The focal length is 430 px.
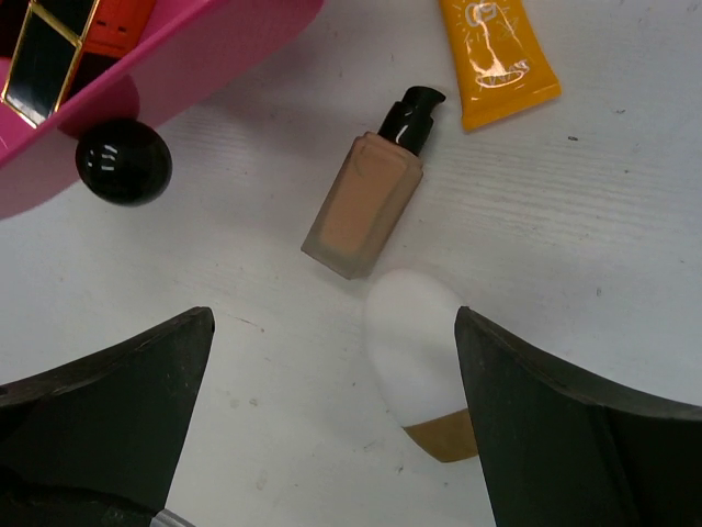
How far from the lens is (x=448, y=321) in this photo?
0.687 ft

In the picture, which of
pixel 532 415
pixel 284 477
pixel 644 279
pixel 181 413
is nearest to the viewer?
pixel 532 415

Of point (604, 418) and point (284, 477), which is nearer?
point (604, 418)

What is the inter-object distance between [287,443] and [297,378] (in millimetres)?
43

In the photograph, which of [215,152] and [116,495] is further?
[215,152]

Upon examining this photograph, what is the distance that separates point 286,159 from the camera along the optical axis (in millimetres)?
256

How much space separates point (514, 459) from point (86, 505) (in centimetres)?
8.9

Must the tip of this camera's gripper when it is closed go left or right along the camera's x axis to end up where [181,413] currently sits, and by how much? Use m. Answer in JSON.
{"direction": "left", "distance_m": 0.043}

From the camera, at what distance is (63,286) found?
0.334m

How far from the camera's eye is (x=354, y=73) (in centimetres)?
23.8

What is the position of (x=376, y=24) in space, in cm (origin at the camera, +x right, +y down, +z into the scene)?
(1.4, -13.3, 23.2)

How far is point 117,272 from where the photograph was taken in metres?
0.312

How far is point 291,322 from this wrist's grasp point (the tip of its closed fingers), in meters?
0.118

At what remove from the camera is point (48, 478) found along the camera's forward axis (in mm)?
70

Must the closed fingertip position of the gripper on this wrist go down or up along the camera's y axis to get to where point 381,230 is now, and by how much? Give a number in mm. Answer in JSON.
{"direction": "up", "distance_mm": 37}

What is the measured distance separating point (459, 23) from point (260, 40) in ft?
0.370

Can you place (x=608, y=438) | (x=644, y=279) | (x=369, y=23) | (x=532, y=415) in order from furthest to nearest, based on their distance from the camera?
(x=369, y=23), (x=644, y=279), (x=532, y=415), (x=608, y=438)

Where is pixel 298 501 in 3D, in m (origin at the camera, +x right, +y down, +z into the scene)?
(-0.033, 0.146, 0.269)

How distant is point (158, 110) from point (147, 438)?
11.1 centimetres

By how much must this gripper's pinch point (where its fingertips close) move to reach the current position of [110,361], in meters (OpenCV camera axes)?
(-0.047, 0.004, -0.056)

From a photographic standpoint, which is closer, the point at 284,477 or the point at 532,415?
the point at 532,415

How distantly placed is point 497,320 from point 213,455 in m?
0.209

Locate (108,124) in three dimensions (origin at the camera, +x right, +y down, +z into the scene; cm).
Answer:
(-8.0, -4.8, 13.9)

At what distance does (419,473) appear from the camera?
0.239 metres

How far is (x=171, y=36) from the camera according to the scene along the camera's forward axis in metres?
0.111

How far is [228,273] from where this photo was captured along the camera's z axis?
10.89 inches
